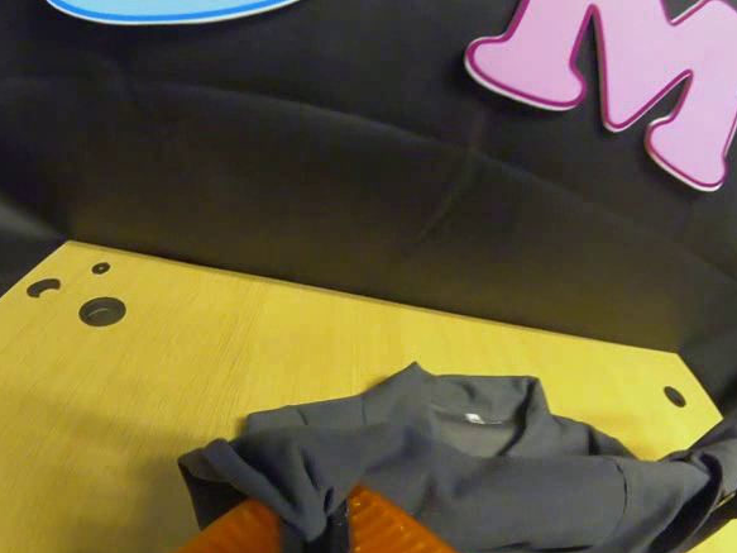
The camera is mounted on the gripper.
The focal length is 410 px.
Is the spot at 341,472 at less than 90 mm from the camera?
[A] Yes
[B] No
B

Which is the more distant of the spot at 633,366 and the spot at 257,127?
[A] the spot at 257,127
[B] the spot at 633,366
B

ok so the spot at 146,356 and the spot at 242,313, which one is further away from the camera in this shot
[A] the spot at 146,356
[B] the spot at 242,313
B

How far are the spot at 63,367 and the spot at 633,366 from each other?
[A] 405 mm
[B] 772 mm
B

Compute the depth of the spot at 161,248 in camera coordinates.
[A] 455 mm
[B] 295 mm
A

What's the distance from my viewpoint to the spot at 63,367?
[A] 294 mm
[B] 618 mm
A

